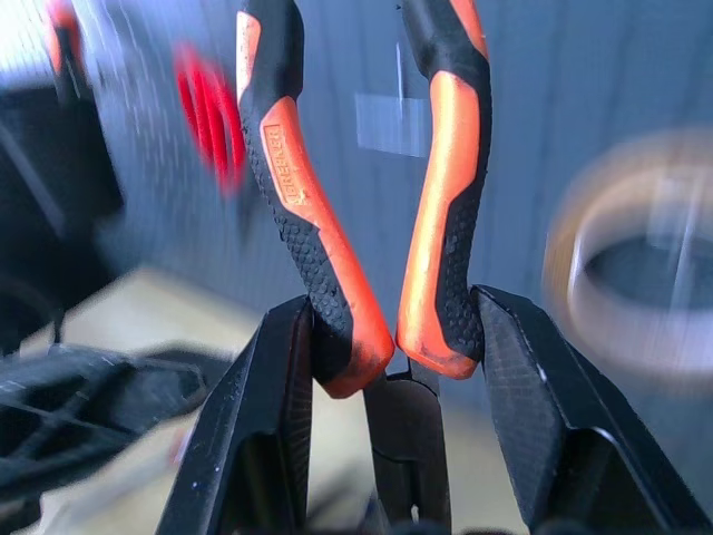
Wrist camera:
Between the spot at pixel (217, 88) and the spot at pixel (133, 502), the one more in the foreground is the spot at pixel (217, 88).
In this photo, of the spot at pixel (216, 305) and the spot at pixel (438, 492), the one closer to the camera is the spot at pixel (438, 492).
Measured point to point, the spot at pixel (381, 333) and the spot at pixel (133, 502) are 37.6 centimeters apart.
The spot at pixel (253, 428) appears at a camera distance of 6.1 centimeters.
The camera depth at the spot at pixel (381, 333) is 8.4 centimeters.
